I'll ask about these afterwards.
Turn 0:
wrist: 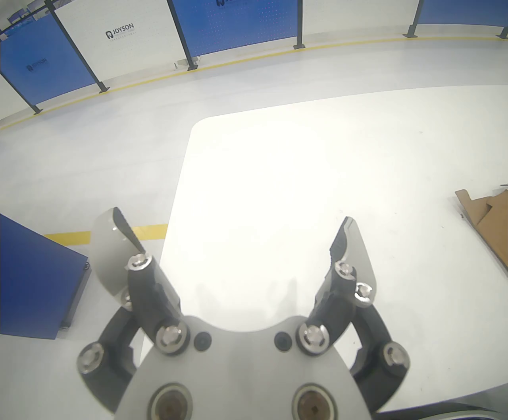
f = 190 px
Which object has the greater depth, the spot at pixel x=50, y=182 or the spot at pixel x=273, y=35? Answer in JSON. {"value": "spot at pixel x=273, y=35"}
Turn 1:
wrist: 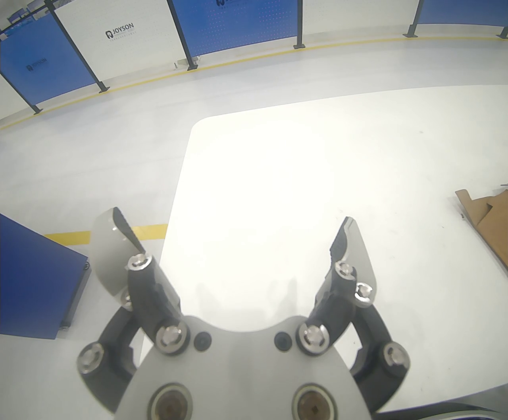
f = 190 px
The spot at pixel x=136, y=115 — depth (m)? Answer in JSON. {"value_m": 2.18}
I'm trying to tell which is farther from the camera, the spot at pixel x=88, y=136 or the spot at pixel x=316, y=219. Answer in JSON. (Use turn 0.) {"value": "spot at pixel x=88, y=136"}
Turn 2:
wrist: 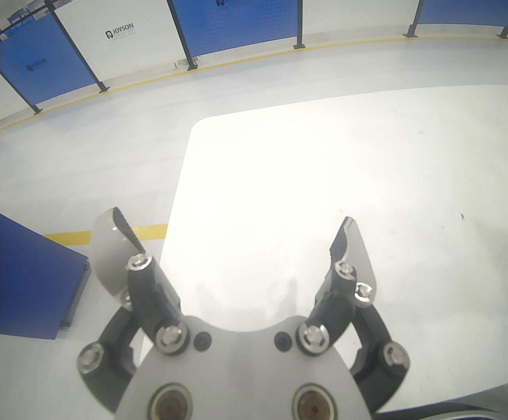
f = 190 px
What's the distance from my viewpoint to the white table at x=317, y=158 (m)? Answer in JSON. {"value_m": 0.38}
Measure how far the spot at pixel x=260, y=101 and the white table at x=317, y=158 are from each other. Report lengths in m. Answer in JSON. {"value_m": 1.82}
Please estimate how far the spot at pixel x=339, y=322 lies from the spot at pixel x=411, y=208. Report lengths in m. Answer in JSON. {"value_m": 0.32}
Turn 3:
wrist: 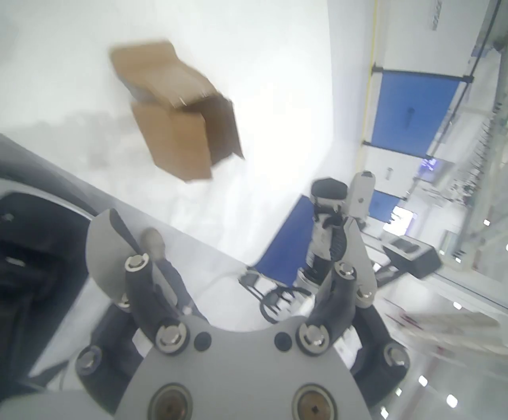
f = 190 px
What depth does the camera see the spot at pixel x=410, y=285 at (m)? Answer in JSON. {"value_m": 5.63}
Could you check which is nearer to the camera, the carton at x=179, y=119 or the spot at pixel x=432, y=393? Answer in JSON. {"value": "carton at x=179, y=119"}
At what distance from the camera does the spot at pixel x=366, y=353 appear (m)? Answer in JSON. {"value_m": 0.07}
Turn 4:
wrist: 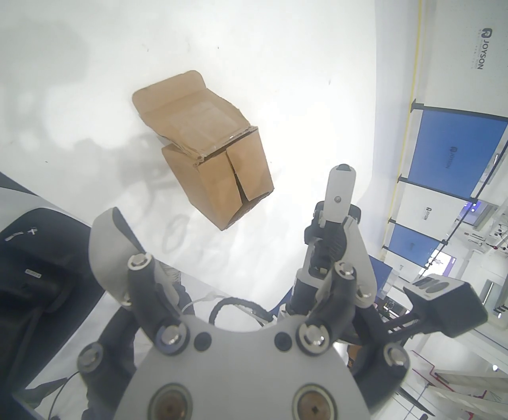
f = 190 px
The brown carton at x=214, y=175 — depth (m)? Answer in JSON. {"value_m": 0.17}
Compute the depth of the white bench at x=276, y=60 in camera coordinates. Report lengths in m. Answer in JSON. {"value_m": 0.25}
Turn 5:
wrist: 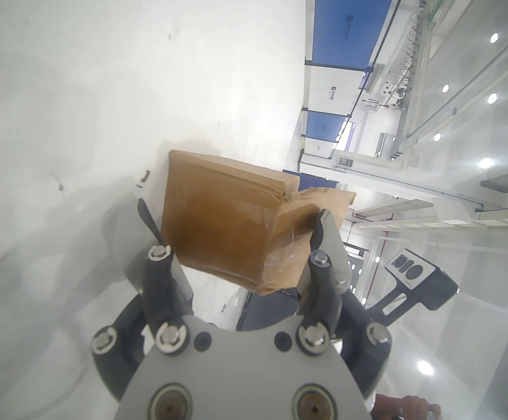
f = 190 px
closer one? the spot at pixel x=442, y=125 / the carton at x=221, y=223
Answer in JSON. {"value": "carton at x=221, y=223"}
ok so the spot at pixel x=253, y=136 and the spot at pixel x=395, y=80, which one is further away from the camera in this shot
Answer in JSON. {"value": "spot at pixel x=395, y=80"}
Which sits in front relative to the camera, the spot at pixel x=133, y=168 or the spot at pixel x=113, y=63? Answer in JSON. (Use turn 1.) {"value": "spot at pixel x=133, y=168"}
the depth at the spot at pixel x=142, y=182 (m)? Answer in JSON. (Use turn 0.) {"value_m": 1.57}
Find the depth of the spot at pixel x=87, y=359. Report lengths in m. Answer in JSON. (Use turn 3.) {"value_m": 0.06}
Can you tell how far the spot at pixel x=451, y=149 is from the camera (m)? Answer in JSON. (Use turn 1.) {"value_m": 0.34}
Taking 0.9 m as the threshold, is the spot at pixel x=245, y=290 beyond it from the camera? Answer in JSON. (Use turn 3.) {"value": true}
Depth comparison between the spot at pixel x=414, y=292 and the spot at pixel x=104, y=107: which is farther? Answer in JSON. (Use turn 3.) {"value": "spot at pixel x=414, y=292"}
